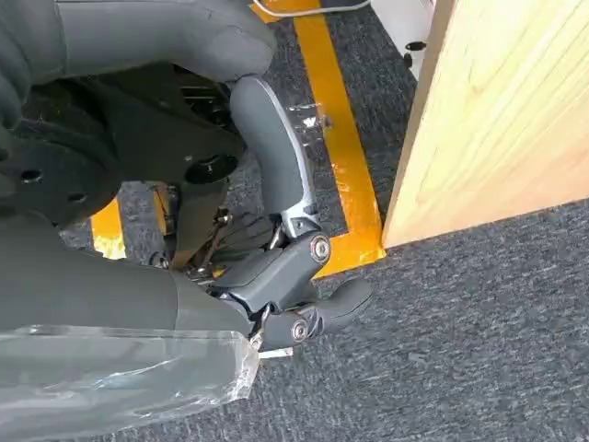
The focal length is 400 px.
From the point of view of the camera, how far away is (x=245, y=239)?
722mm

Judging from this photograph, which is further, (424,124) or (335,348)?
(335,348)

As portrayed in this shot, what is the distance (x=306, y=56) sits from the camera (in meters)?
0.80

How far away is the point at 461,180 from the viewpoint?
0.38 metres

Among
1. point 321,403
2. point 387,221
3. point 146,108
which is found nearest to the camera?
point 146,108

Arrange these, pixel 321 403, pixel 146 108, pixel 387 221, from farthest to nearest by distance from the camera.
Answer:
1. pixel 321 403
2. pixel 387 221
3. pixel 146 108

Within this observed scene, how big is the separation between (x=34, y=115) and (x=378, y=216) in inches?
23.79

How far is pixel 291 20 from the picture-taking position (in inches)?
32.53

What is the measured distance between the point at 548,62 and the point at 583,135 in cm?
17.5

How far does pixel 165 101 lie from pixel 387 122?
568mm

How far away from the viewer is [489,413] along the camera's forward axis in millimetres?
615

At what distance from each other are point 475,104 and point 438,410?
0.55 m

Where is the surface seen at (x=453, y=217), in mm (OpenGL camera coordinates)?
(225, 5, -563)

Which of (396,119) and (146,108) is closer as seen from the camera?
(146,108)

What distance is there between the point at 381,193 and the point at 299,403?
15.33 inches

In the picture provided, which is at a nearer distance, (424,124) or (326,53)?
(424,124)

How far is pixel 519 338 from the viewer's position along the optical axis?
63.2 cm

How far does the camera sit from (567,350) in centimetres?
61.9

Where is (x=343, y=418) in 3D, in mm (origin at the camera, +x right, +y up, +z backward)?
(81, -323, -646)

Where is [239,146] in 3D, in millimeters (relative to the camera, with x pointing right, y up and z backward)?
(-47, 63, -341)

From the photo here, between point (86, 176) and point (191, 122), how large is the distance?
0.09 meters

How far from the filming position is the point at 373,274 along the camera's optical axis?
68.9cm

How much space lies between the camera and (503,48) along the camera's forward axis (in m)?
0.19
